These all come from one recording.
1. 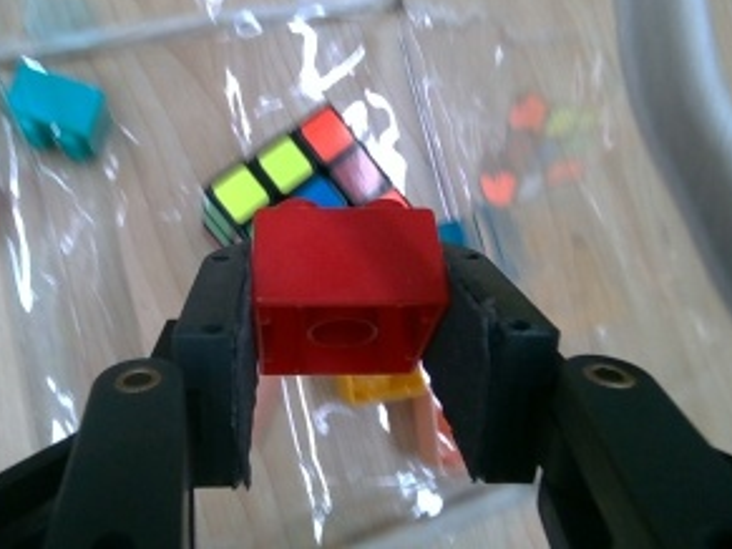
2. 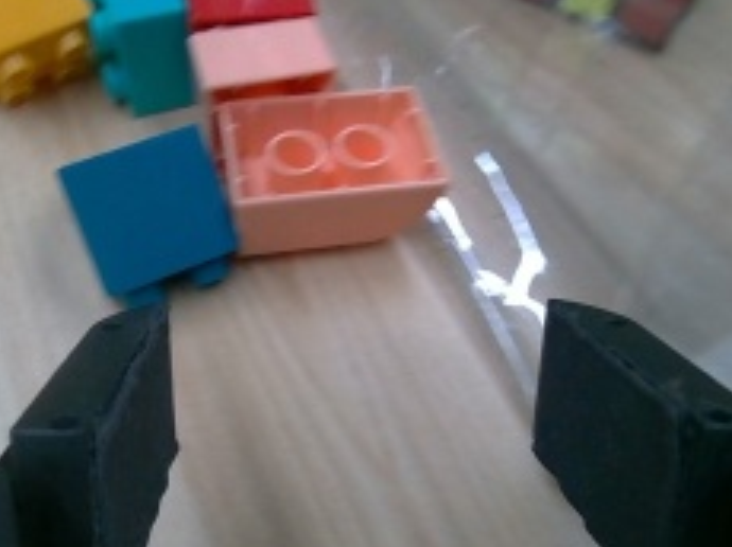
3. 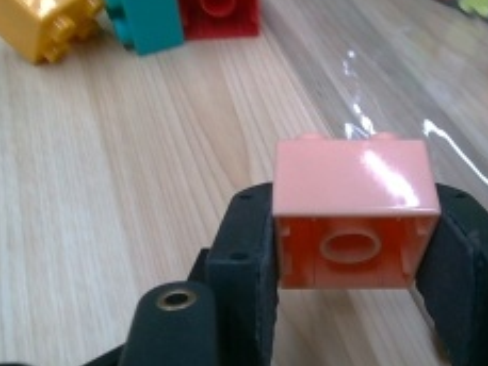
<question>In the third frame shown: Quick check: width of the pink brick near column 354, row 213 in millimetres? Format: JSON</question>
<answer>{"estimate_mm": 30}</answer>
